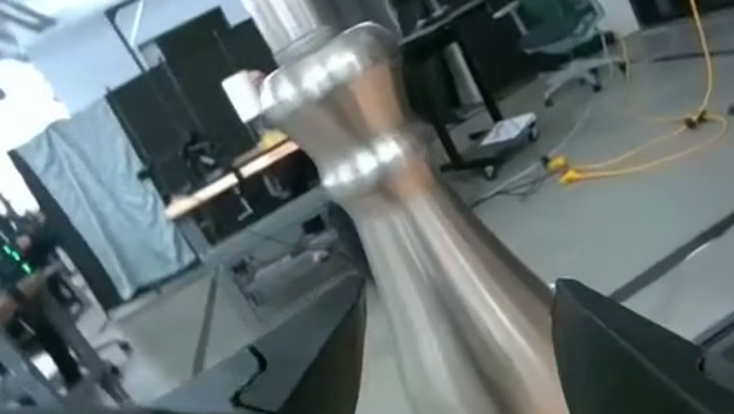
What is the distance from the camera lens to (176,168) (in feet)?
10.204

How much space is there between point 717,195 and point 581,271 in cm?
59.8

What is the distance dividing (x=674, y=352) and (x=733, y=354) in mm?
276

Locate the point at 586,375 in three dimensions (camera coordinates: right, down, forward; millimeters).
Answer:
(35, 27, 86)

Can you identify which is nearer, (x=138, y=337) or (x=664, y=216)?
(x=664, y=216)

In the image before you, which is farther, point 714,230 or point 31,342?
point 31,342

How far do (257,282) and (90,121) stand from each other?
5.067 feet

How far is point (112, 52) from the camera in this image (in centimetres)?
367.4

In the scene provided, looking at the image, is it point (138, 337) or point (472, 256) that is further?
point (138, 337)

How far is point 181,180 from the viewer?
3121 millimetres

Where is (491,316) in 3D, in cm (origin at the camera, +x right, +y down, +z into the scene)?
(3.4, 2.9, 14.9)

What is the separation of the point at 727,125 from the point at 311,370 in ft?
9.727

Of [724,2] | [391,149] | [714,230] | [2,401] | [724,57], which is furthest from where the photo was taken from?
[724,2]

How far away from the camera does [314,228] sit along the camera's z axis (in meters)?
3.148

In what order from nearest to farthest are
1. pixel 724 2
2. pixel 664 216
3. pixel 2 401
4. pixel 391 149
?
pixel 391 149
pixel 664 216
pixel 2 401
pixel 724 2

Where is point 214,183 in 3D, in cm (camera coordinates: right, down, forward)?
(-73.8, -11.3, 277.4)

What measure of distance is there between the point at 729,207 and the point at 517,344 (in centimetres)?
217.2

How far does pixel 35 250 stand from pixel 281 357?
3.694 metres

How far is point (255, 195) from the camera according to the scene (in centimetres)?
292.7

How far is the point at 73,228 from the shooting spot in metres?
3.783

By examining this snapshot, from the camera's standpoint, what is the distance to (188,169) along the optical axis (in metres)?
3.097

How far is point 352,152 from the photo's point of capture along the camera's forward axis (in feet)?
0.475

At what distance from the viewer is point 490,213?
2.960 m
